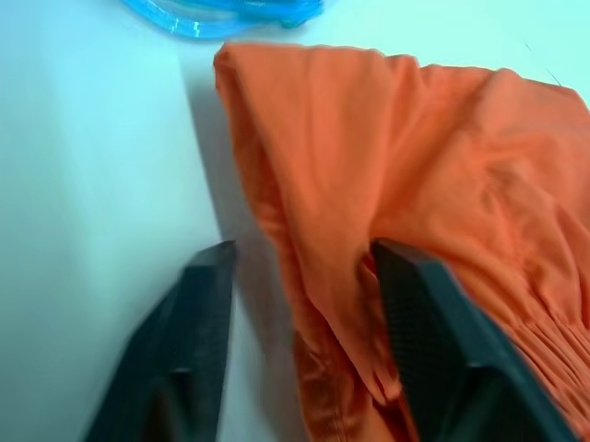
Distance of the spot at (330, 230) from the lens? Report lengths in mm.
About 94 mm.
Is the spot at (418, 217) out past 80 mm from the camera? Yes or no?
yes
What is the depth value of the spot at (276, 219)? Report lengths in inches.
It's 3.9 in away.
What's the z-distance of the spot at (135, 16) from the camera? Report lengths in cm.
The depth is 14.3 cm.
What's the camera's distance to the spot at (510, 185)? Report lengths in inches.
I'd estimate 4.8 in.
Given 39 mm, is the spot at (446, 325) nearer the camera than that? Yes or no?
no
